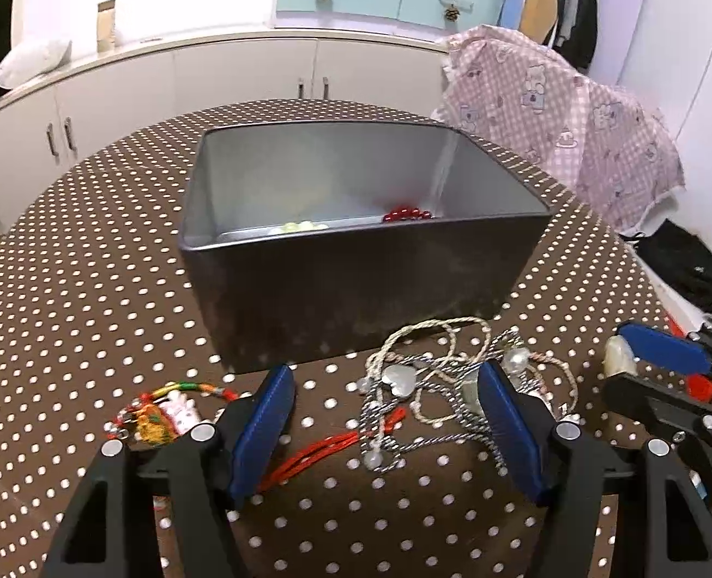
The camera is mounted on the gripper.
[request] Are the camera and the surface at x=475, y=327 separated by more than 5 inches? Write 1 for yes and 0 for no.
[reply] 1
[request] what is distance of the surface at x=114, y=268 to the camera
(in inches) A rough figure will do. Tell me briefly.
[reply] Around 6 inches.
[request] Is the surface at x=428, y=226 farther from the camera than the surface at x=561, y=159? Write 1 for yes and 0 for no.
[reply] 0
